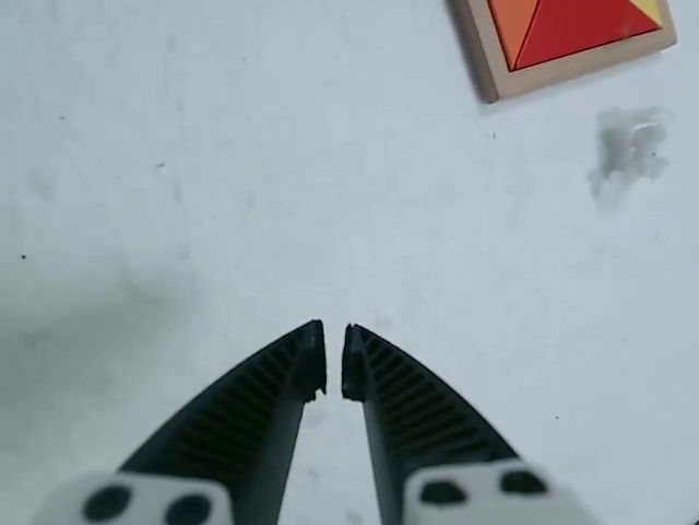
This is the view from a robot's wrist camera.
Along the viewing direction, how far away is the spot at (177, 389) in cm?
17.4 cm
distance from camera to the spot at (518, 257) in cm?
23.4 cm
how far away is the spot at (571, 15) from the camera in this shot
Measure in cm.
23.8 cm
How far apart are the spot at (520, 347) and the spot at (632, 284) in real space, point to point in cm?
8.0 cm
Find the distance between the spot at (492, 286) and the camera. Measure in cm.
22.7 cm
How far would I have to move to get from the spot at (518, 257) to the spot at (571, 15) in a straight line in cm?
12.0 cm
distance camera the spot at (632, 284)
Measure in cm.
26.1 cm
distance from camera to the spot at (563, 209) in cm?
24.5 cm
